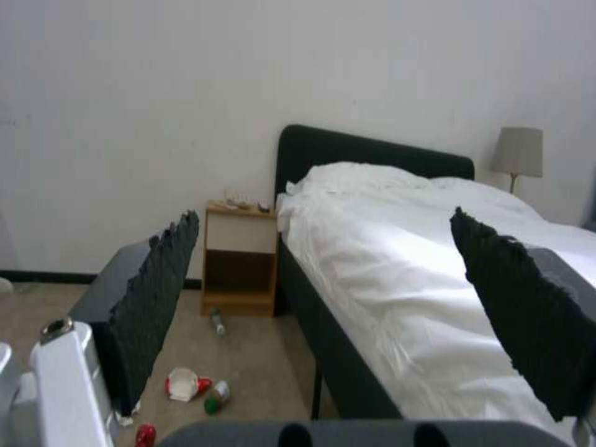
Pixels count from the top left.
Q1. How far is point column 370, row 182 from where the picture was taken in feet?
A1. 5.4 feet.

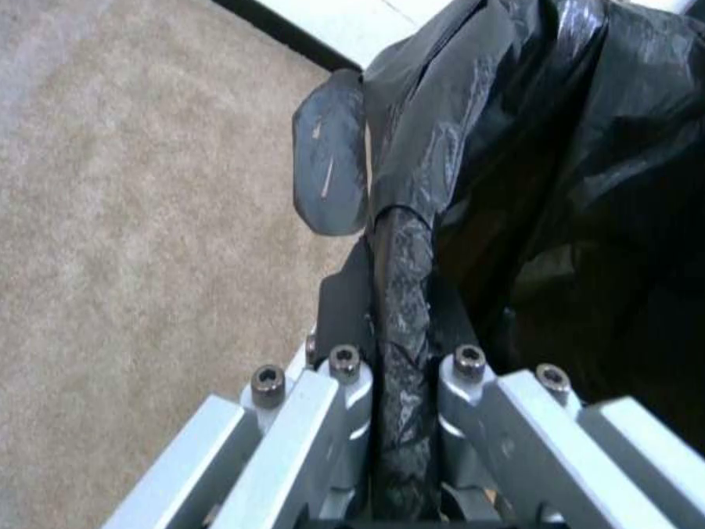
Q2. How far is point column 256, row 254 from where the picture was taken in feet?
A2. 2.2 feet.

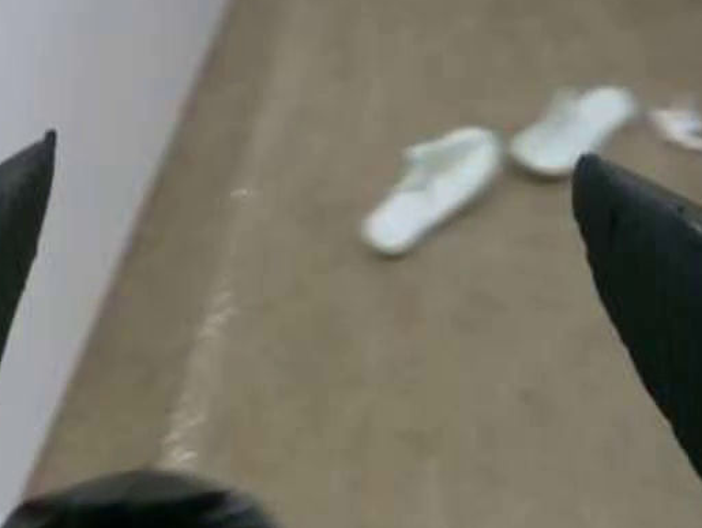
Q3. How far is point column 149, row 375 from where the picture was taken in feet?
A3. 2.9 feet.

